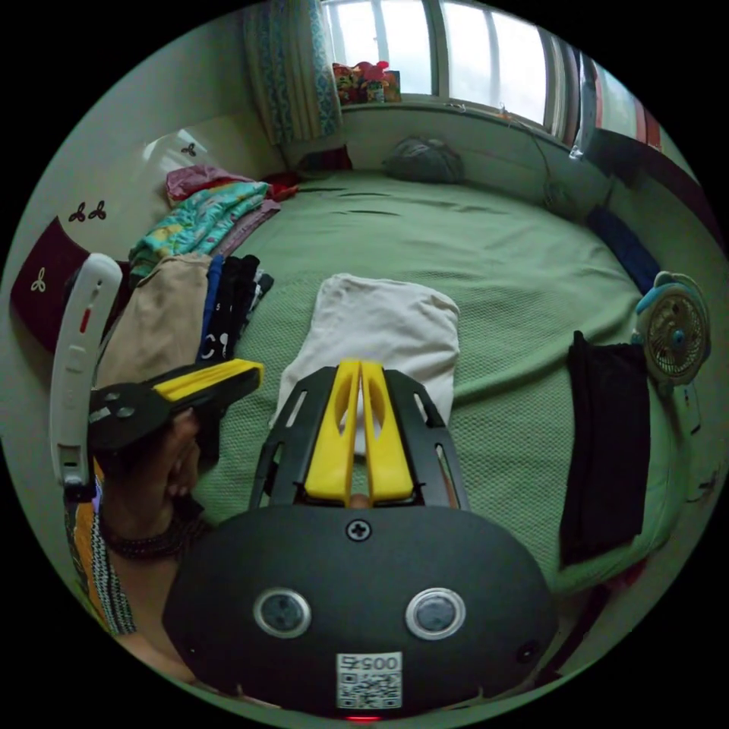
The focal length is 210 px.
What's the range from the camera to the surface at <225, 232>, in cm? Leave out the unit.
56.4
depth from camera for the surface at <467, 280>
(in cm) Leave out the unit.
42.8
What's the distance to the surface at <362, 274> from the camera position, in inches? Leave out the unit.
17.9
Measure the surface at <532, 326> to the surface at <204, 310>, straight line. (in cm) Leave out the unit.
63.7
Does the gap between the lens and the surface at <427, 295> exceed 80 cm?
No
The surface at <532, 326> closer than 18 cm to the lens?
No
